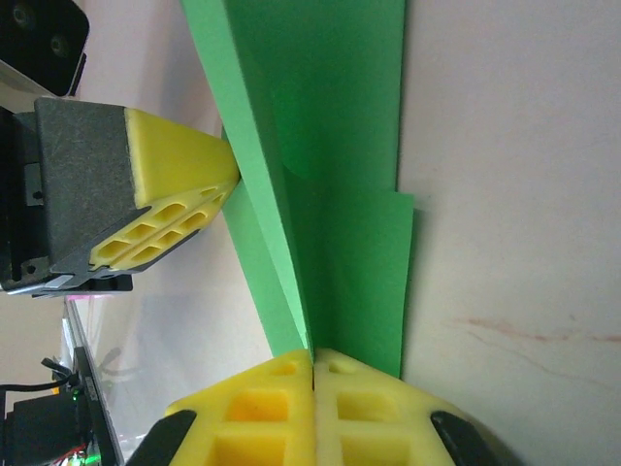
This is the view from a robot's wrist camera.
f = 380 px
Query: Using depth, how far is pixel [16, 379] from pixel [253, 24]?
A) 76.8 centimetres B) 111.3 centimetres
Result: A
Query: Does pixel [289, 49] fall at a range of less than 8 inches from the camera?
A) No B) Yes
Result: B
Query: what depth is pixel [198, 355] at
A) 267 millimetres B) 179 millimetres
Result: B
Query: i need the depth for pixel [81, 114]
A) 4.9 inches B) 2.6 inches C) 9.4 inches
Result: A
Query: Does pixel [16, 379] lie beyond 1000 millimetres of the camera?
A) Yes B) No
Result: B
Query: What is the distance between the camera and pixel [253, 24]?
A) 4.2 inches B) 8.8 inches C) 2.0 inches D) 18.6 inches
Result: A
